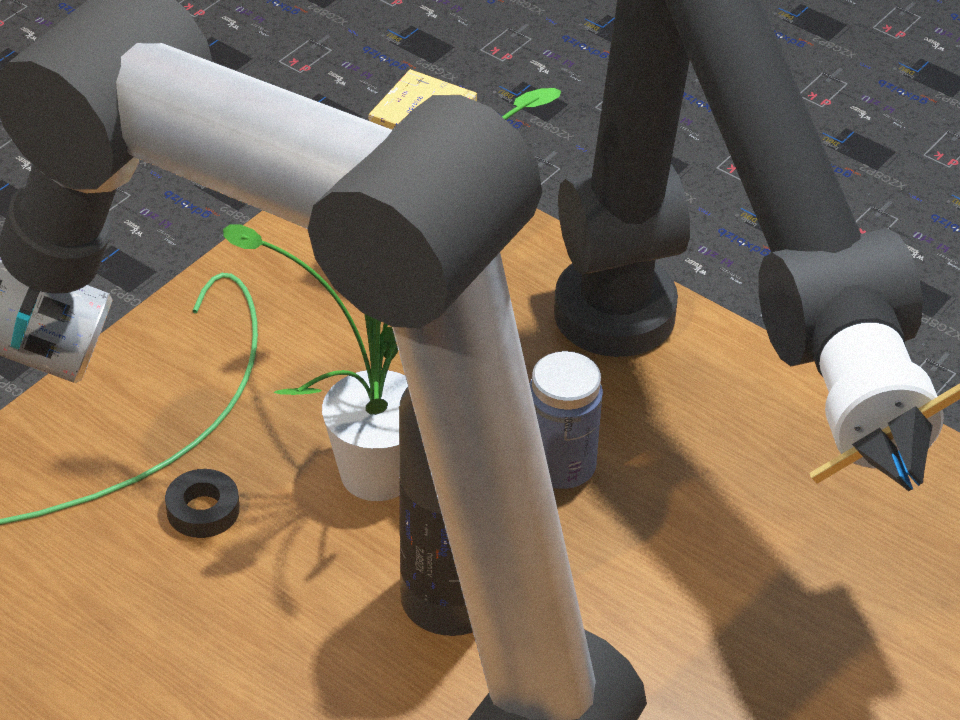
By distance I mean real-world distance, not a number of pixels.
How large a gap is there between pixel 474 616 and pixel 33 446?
2.014ft

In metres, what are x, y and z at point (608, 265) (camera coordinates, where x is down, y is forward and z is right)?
(-0.086, 2.059, 0.117)

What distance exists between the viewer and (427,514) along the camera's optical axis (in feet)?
5.88

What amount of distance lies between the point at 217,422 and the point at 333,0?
164.8 centimetres

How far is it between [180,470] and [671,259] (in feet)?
4.24

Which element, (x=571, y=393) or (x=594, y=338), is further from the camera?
(x=594, y=338)

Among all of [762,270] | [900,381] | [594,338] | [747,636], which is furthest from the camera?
[594,338]

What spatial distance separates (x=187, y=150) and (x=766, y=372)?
32.48 inches

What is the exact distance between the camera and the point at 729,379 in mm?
2115

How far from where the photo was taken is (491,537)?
59.64 inches

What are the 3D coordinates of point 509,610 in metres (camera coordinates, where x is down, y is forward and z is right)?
(0.173, 1.557, 0.020)

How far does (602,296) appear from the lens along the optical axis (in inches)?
83.12

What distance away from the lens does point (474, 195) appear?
1.36 m

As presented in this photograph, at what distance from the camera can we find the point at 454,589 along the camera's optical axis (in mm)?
1852

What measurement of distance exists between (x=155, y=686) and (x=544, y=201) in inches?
60.08

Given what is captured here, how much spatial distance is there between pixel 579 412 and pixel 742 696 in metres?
0.28

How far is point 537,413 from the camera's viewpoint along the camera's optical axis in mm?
1954

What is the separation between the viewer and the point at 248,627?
189.8 cm

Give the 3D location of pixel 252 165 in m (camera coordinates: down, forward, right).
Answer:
(-0.123, 1.421, -0.143)

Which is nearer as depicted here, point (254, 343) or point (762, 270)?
point (762, 270)

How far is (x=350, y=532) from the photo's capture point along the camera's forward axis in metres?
1.97

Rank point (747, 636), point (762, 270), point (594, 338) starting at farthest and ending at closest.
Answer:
1. point (594, 338)
2. point (747, 636)
3. point (762, 270)

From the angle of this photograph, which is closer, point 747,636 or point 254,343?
point 747,636
